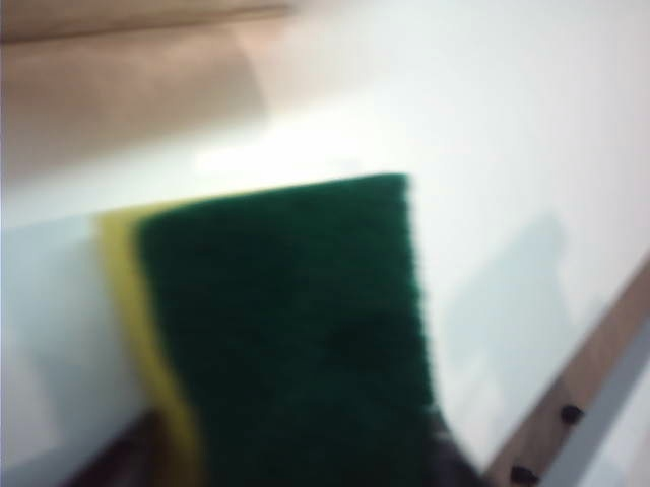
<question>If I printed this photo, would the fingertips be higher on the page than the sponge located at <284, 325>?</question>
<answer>no</answer>
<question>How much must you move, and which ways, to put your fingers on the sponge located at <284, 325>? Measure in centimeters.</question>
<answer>left by 0.1, up by 1.6 and forward by 1.4</answer>
